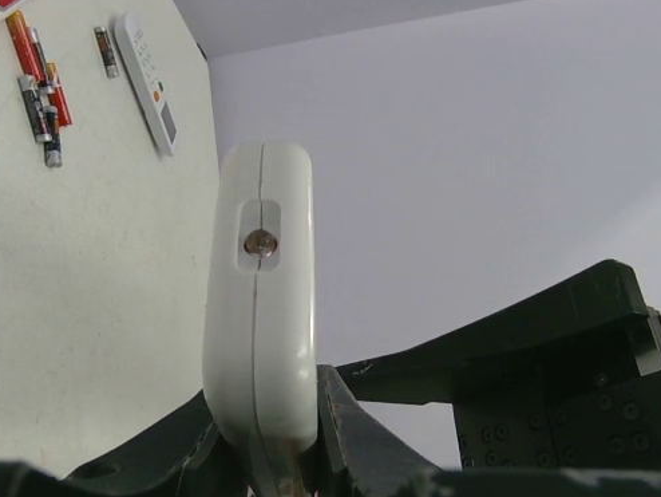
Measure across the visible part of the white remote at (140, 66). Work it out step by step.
True size ~ 14.0 cm
Opposite edges: (122, 17), (172, 153)
Size in pixels = sqrt((172 - 122)**2 + (153 - 17)**2) = 145 px
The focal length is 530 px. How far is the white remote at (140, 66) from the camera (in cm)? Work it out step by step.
Depth = focal length * true size / size in pixels = 530 * 14.0 / 145 = 51.2 cm
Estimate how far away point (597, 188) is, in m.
0.818
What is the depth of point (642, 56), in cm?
82.6
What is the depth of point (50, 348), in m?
0.341
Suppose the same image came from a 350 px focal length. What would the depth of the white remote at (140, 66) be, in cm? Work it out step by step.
Depth = focal length * true size / size in pixels = 350 * 14.0 / 145 = 33.8 cm
